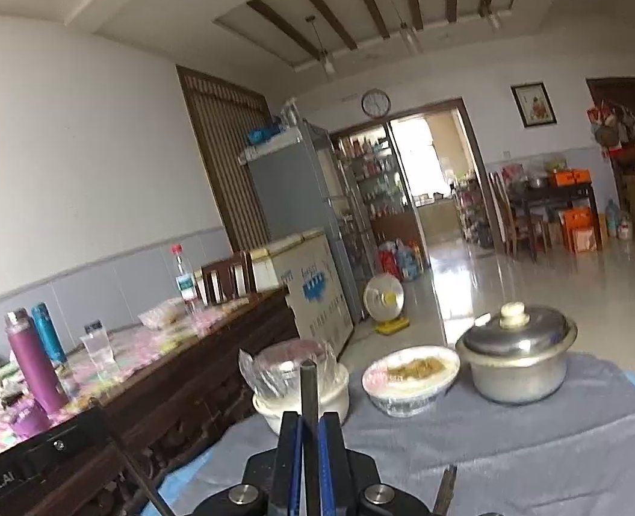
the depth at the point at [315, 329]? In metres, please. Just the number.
2.23
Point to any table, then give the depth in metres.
[570, 472], 0.32 meters
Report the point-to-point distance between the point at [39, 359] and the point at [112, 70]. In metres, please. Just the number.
2.22
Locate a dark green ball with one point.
dark green ball not visible
